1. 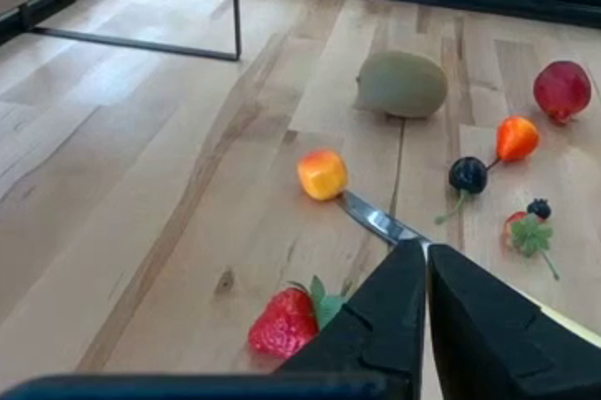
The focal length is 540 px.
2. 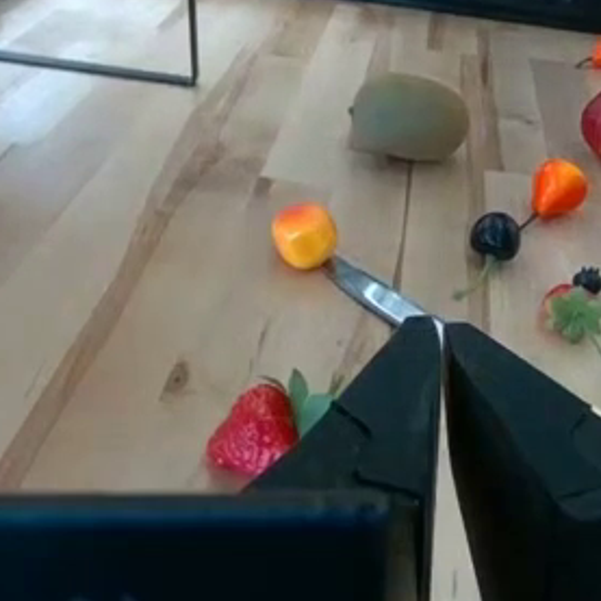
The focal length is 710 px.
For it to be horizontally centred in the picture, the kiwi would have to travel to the left.
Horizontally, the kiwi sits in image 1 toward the right.
